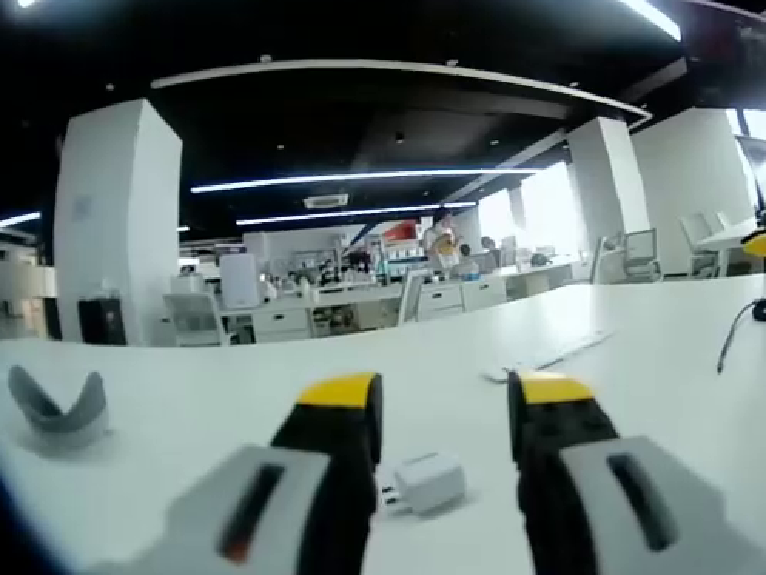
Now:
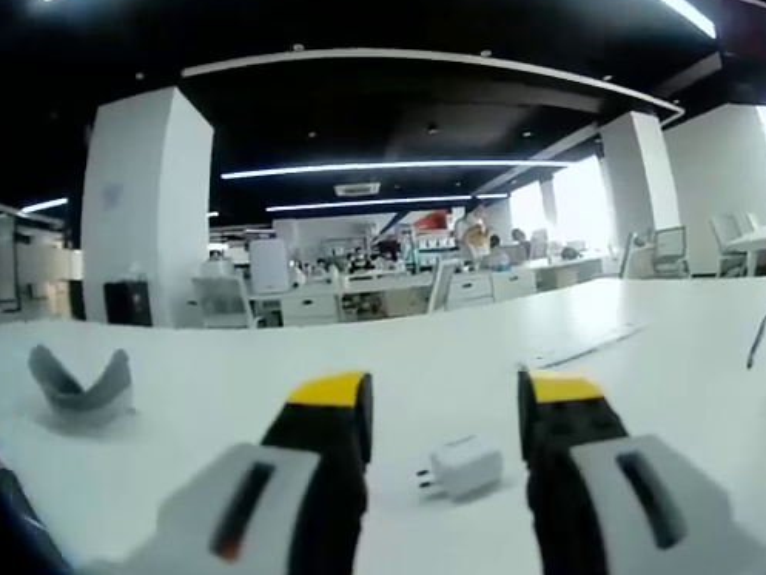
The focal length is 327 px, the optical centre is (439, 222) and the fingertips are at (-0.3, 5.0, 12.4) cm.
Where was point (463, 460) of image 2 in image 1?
[423, 477]
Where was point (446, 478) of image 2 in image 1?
[410, 495]
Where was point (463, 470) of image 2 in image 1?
[424, 488]
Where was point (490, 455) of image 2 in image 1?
[450, 473]
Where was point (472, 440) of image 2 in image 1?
[434, 456]
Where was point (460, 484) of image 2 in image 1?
[422, 501]
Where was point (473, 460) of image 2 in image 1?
[433, 478]
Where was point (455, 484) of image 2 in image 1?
[418, 501]
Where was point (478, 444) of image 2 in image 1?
[440, 461]
